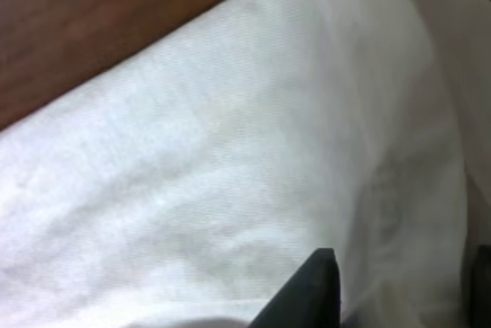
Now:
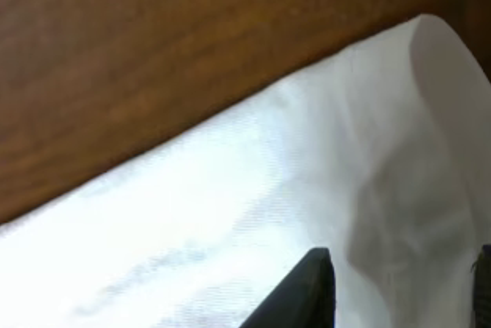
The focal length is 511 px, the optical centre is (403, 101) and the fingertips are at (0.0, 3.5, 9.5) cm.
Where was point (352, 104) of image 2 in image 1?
[332, 3]
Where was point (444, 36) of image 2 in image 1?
out of view
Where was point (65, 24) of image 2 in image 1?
out of view
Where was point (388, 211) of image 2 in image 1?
[369, 117]
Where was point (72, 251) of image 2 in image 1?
[42, 173]
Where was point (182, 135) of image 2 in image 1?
[150, 47]
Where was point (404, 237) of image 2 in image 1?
[388, 147]
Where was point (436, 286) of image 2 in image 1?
[422, 197]
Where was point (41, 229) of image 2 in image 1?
[7, 152]
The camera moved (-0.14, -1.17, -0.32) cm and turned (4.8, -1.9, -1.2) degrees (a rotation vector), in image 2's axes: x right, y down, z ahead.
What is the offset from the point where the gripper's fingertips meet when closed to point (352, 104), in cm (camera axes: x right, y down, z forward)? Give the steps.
In image 1: (332, 3)
Lens distortion: small
With the camera's turn undone = (332, 3) rotated by (-4.8, 1.9, 1.2) degrees = (352, 46)
Shift in y = 46 - 104 = -58 px
Pixels from centre = 46 - 101 = -55 px
Depth = (focal length * move down - pixels from centre * move ahead) / shift = (511 * (-1.17) - (-55) * (-0.32)) / (-58) = (-597.87 - 17.6) / (-58) = -615.47 / (-58) = 10.6 cm
Right of the camera = (x - centre x) * depth / focal length = (352 - 403) * 10.6 / 511 = -1.1 cm
Down from the camera = (y - centre y) * depth / focal length = (104 - 101) * 10.6 / 511 = 0.1 cm
Offset = (right, down, depth) - fingertips = (-1.1, 0.1, 10.6) - (0.0, 3.5, 9.5) = (-1.1, -3.4, 1.1) cm
Between the fingers? no
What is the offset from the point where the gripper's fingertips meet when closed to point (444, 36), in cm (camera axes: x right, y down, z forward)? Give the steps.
In image 1: out of view, so can't triangulate
Depth: about 10.4 cm
Right of the camera = (x - centre x) * depth / focal length = (444 - 403) * 10.4 / 511 = 0.8 cm
Down from the camera = (y - centre y) * depth / focal length = (36 - 101) * 10.4 / 511 = -1.3 cm
Offset = (right, down, depth) - fingertips = (0.8, -1.3, 10.4) - (0.0, 3.5, 9.5) = (0.8, -4.8, 0.9) cm
Between the fingers? no
